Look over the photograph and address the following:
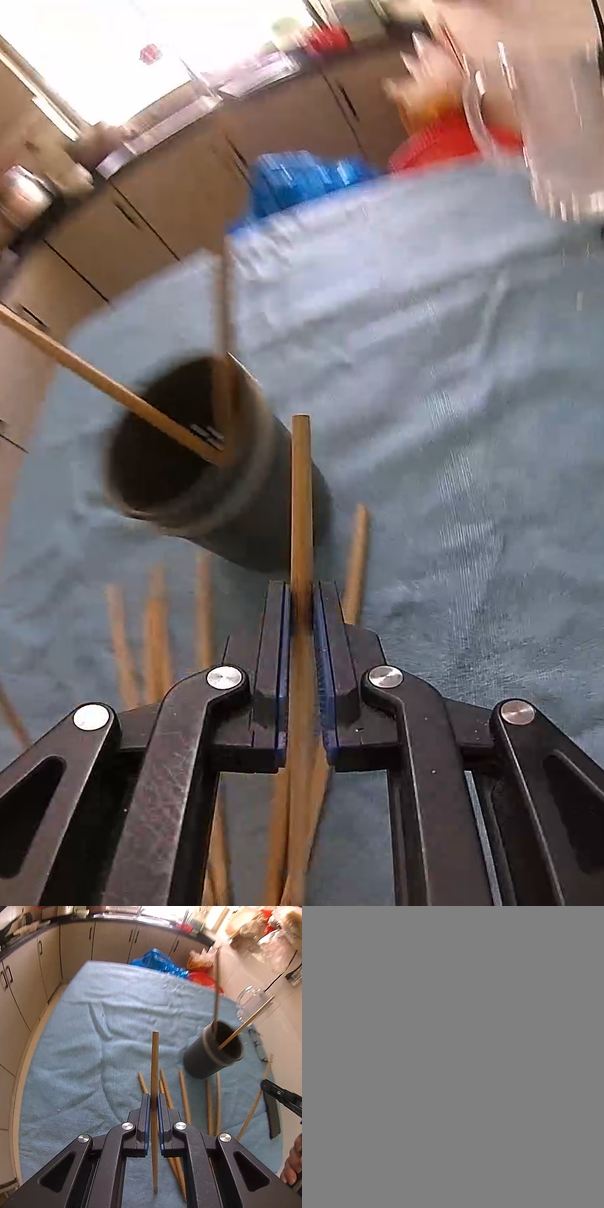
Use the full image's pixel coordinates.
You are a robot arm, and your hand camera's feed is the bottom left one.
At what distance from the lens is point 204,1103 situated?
0.845 feet

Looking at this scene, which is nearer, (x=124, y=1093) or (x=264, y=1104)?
(x=124, y=1093)

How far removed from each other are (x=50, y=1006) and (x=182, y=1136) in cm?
152.7

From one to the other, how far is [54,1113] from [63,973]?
1.60 metres

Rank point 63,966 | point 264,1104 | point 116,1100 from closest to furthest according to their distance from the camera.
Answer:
point 116,1100, point 264,1104, point 63,966

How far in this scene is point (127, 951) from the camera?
1038 mm

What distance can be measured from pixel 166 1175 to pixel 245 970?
41.25 inches

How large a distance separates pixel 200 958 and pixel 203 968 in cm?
10.2

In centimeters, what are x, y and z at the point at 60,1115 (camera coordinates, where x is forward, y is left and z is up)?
(17.5, 14.1, -8.9)

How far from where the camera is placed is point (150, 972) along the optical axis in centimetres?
42.6

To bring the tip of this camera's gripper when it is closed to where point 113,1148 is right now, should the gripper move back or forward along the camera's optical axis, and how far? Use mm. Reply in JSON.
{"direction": "back", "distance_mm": 71}

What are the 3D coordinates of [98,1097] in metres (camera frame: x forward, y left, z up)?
(0.210, 0.083, -0.063)

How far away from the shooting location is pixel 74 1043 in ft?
0.79

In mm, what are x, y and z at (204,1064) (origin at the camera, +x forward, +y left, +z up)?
(237, -93, -12)

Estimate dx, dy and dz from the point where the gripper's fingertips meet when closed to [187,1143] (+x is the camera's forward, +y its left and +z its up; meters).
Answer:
(-0.067, -0.016, -0.006)

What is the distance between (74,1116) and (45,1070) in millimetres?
93

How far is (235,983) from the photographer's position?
0.74 m

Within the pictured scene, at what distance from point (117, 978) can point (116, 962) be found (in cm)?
105.8

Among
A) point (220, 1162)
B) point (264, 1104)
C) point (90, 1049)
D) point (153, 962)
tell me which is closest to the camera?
point (220, 1162)

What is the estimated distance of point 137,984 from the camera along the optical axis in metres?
0.37

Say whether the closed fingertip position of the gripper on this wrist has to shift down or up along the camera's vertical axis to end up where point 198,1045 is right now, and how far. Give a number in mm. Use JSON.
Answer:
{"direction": "up", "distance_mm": 58}

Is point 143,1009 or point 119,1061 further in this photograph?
point 143,1009

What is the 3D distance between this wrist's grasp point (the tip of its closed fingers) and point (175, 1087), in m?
0.14

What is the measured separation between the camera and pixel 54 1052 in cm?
21.9

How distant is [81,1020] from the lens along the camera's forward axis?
0.876 feet

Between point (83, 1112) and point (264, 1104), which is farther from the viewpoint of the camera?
point (264, 1104)

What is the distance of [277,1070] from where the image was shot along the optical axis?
1.518ft
